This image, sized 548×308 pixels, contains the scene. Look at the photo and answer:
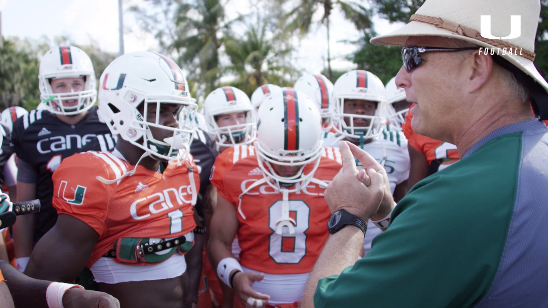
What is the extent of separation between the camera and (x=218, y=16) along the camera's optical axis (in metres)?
25.3

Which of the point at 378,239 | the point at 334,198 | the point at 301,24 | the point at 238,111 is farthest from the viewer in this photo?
the point at 301,24

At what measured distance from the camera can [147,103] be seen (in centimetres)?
252

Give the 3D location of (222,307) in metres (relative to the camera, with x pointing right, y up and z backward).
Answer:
(-0.39, -1.18, -3.24)

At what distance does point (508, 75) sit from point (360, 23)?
71.6ft

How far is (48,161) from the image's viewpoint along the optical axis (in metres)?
3.38

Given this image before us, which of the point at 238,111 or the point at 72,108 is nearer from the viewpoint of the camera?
the point at 72,108

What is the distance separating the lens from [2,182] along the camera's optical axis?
4027 mm

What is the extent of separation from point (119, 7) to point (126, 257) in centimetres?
1026

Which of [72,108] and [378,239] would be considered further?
[72,108]

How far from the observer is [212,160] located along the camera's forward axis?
12.5ft

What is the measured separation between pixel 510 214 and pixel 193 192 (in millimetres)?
2043

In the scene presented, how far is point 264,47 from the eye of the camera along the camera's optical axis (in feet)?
76.0

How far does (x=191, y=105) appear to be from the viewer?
2689mm

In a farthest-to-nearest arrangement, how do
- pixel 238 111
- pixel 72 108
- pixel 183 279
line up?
pixel 238 111 → pixel 72 108 → pixel 183 279

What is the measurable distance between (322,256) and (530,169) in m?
0.72

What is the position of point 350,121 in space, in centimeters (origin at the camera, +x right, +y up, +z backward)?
(71, 30, -389)

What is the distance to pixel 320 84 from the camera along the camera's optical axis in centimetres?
567

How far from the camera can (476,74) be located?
1.39m

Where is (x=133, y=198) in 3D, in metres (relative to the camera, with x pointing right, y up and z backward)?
(-0.79, -0.25, -2.38)

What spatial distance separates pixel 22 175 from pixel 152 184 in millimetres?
1578

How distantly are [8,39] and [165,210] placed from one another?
1090 inches

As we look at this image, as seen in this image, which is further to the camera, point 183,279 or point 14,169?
point 14,169
